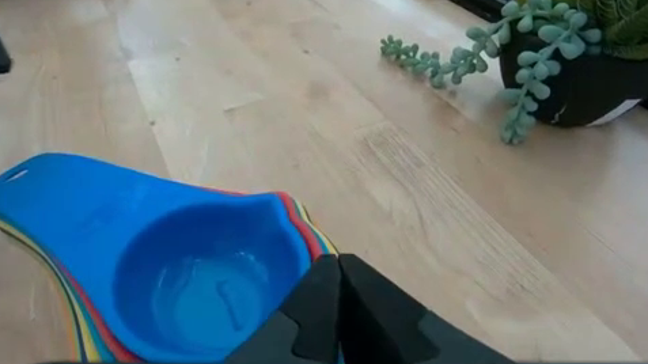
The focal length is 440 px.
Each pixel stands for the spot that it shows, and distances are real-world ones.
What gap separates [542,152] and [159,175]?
21.8 cm

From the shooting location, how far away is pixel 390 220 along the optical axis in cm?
21.9

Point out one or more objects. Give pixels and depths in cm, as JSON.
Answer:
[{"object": "top blue cup", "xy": [296, 256], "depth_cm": 11.7}, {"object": "trailing sprig", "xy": [451, 65], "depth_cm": 29.9}]

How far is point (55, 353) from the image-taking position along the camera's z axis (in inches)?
6.33

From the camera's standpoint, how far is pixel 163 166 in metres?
0.24

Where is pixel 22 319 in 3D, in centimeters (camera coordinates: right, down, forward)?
(-12.5, 5.7, 17.0)

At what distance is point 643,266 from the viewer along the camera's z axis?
20.7cm

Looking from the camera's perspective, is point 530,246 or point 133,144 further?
point 133,144

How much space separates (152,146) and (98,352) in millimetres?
170

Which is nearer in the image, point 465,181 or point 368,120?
point 465,181

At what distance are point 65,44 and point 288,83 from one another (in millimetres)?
188

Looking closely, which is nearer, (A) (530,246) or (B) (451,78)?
(A) (530,246)

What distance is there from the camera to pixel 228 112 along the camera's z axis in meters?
0.28

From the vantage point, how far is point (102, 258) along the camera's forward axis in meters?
0.11

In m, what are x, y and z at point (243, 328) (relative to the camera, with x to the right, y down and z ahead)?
(-0.022, 0.039, 0.116)

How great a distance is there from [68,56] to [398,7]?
0.28m

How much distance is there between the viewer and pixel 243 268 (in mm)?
127

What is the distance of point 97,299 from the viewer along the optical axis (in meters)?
0.11
